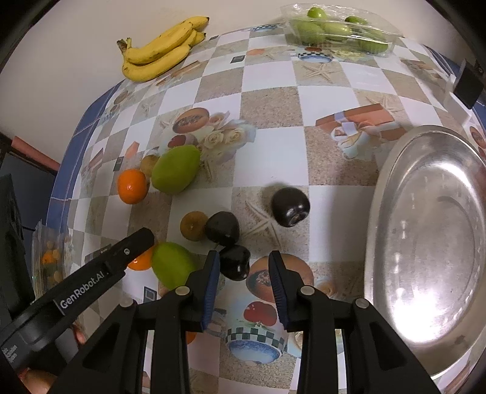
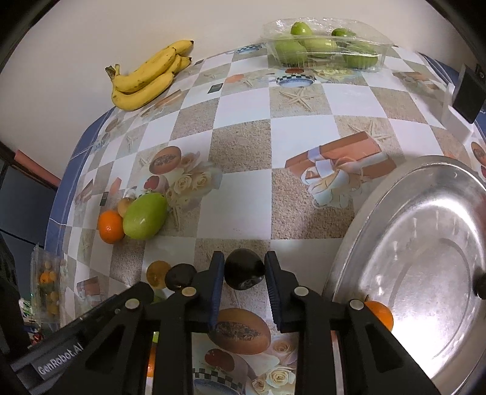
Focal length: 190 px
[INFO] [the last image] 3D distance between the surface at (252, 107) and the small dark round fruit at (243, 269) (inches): 6.8
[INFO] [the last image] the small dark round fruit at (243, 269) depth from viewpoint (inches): 4.6
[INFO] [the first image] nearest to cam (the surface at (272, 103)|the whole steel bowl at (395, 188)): whole steel bowl at (395, 188)
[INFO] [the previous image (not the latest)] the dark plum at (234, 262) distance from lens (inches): 5.0
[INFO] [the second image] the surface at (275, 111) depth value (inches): 7.1
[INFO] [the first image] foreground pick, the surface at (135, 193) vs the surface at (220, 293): surface at (220, 293)
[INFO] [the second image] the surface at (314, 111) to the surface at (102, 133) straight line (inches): 19.2
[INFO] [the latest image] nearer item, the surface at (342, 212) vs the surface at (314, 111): surface at (342, 212)
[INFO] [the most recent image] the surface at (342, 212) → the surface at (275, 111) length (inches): 5.0
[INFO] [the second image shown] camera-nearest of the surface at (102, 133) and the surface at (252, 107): surface at (252, 107)
